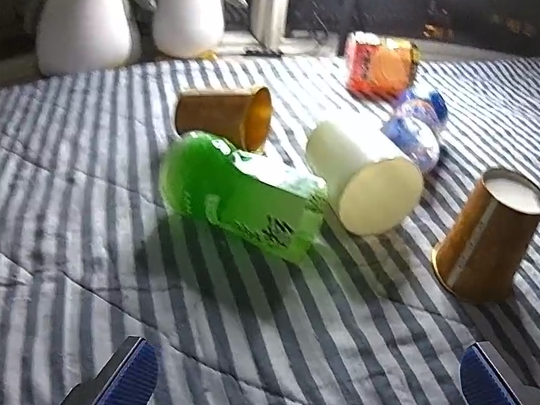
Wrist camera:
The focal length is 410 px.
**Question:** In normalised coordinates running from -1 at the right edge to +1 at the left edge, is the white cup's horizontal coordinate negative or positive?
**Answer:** Negative.

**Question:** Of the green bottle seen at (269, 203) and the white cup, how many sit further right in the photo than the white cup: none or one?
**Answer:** None.

